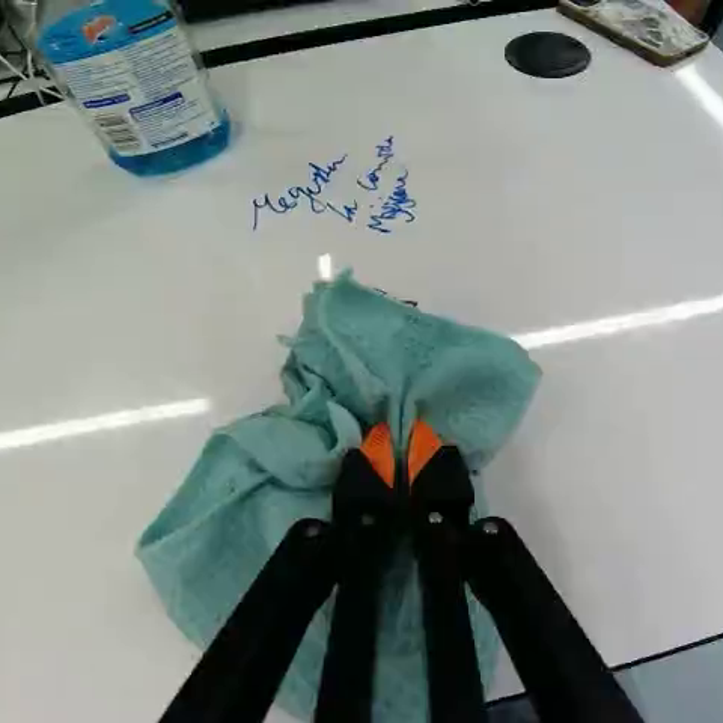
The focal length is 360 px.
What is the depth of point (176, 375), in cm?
24.6
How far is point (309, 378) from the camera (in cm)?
19.6
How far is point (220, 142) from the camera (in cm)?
33.4
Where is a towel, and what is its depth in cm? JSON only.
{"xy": [240, 505], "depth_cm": 18.1}
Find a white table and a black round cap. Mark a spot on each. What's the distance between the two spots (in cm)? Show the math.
White table: pixel (686, 437), depth ≈ 21.4 cm
Black round cap: pixel (549, 53), depth ≈ 37.9 cm
Difference across the image ≈ 38.2 cm
Depth difference = 37.9 − 21.4 = 16.5 cm
Total distance = √(difference across the image² + depth difference²) = √(38.2² + 16.5²) = 41.6 cm
